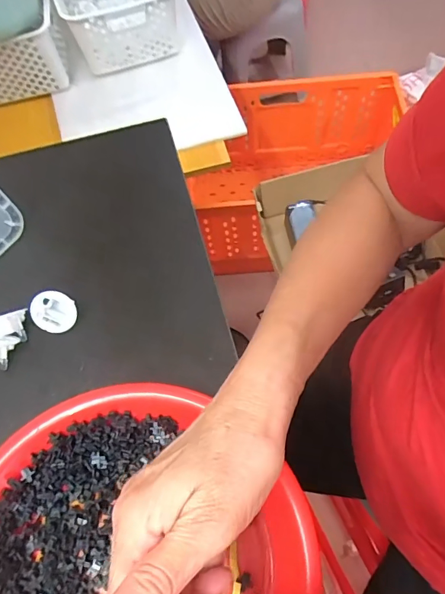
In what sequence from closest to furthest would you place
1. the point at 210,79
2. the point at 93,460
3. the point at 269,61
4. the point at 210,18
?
the point at 93,460 < the point at 210,79 < the point at 210,18 < the point at 269,61

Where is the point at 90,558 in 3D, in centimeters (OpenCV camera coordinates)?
(-8.5, 16.9, 25.5)

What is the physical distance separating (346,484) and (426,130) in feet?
1.25

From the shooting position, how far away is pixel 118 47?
84.1 cm

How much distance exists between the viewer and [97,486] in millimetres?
275

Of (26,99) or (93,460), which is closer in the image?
(93,460)

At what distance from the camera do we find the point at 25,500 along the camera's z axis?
27.4 centimetres

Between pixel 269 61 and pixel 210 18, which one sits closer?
pixel 210 18

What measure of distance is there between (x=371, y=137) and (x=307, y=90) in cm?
28.4

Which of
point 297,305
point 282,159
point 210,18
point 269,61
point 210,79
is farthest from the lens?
point 269,61

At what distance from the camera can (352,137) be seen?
1.32 m

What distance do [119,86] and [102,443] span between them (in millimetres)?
774

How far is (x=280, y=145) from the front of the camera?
1.36 meters

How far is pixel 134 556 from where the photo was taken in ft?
0.55

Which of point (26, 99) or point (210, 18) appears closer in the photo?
point (26, 99)

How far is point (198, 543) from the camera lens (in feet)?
0.52

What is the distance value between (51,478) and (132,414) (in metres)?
0.07

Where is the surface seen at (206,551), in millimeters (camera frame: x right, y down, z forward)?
(-7, 105, 160)

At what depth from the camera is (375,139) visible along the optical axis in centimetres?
133.2

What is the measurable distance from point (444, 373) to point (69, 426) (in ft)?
0.86

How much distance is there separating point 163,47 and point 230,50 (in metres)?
0.75

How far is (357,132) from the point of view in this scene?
4.296 feet

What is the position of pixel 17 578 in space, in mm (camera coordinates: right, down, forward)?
(-130, 180, 253)
